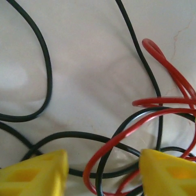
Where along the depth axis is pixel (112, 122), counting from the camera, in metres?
Around 0.111 m.
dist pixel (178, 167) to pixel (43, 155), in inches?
Looks like 2.6 in.
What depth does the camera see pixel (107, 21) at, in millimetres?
It's 116 mm away.
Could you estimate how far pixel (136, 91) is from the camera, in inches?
Its depth is about 4.7 in.
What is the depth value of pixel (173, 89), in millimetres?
The depth is 133 mm.
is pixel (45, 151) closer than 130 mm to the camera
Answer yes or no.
Yes.
